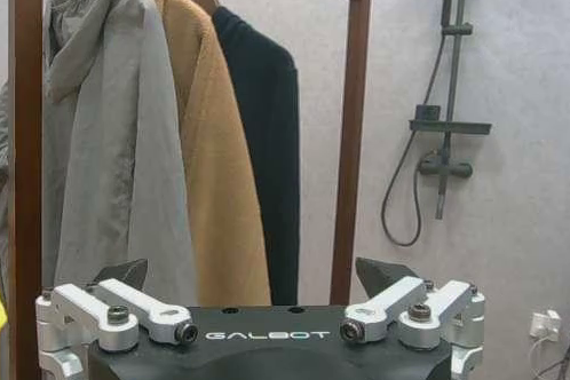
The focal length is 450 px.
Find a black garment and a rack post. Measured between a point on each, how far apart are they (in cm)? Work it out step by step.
Black garment: pixel (262, 69), depth ~ 65.4 cm
Rack post: pixel (28, 129), depth ~ 60.8 cm
Gap in the image plane ~ 33.3 cm
Depth gap = 65.4 - 60.8 = 4.6 cm
Straight-line distance = sqrt(gap in the image plane**2 + depth gap**2) = sqrt(33.3**2 + 4.6**2) = 33.6 cm
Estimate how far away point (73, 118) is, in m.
0.605
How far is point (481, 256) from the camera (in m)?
1.741
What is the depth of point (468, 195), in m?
1.747
